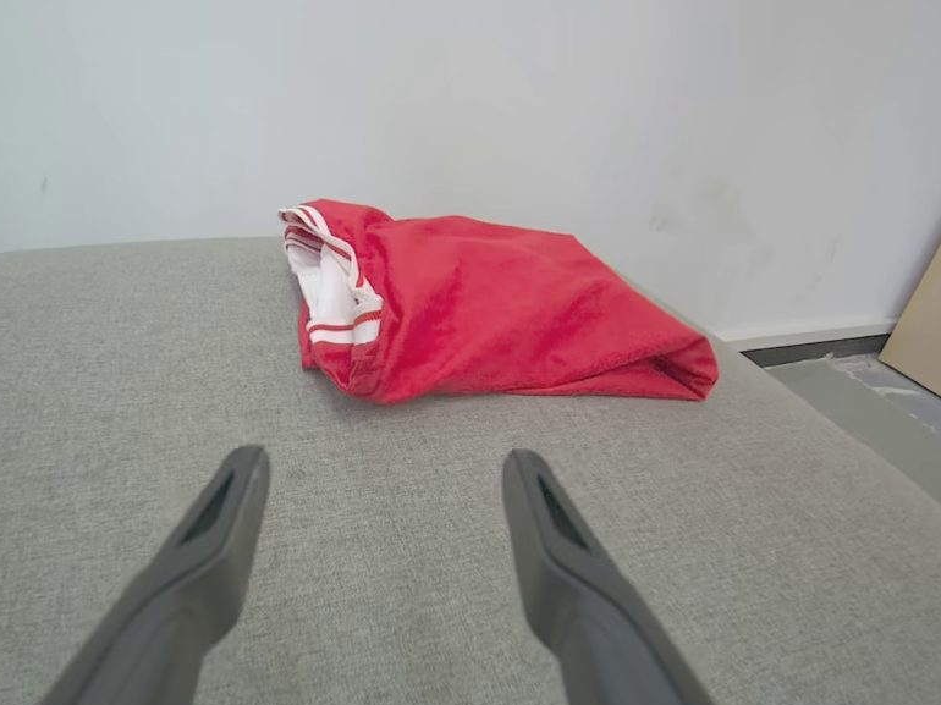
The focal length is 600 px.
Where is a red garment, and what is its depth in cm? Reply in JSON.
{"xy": [457, 304], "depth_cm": 30.3}
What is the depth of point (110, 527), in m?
0.209
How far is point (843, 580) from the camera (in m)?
0.222
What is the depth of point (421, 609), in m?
0.196
